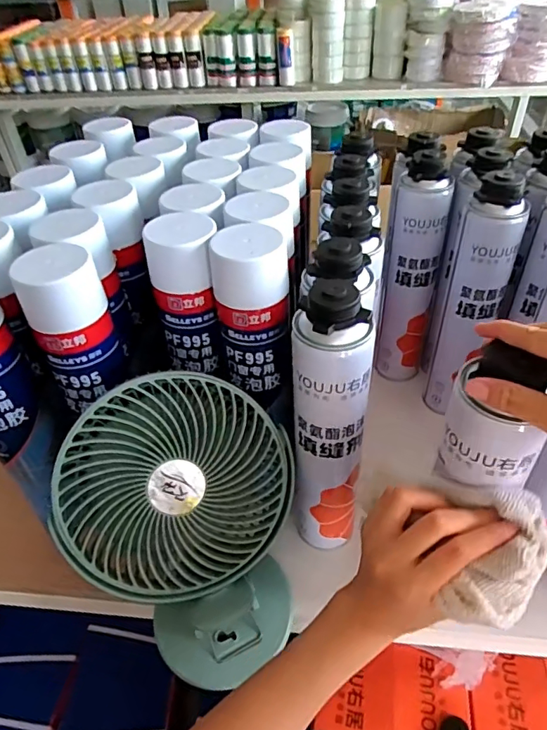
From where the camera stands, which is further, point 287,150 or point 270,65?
point 270,65

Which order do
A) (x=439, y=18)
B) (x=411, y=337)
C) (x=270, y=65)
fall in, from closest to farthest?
(x=411, y=337), (x=439, y=18), (x=270, y=65)

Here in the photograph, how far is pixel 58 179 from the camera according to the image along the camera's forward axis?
533 mm

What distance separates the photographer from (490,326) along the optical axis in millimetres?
321

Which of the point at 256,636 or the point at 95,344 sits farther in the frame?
the point at 256,636

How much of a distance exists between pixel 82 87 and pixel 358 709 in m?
2.335

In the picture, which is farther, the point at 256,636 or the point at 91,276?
the point at 256,636

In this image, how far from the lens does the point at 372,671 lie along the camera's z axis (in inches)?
28.17

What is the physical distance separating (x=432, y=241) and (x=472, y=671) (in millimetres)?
590

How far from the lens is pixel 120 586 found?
44.4 cm

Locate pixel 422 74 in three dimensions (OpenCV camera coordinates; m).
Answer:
(0.553, -1.075, 1.839)

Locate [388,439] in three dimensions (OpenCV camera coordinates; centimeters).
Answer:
(20.5, 13.4, 88.9)

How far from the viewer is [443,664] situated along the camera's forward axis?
71.7 cm

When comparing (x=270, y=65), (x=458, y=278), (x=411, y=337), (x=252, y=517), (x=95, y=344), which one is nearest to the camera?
(x=95, y=344)

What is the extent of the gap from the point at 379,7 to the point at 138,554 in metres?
2.051

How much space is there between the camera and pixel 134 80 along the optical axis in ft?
6.717

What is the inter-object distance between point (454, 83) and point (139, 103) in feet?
5.121

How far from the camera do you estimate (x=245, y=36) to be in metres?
1.852

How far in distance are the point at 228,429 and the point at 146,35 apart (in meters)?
2.012

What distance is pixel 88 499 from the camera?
0.431 meters

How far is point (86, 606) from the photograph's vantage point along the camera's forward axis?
0.610 metres

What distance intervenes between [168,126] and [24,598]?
0.606 m

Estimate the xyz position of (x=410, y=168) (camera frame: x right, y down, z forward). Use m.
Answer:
(0.156, -0.222, 0.563)
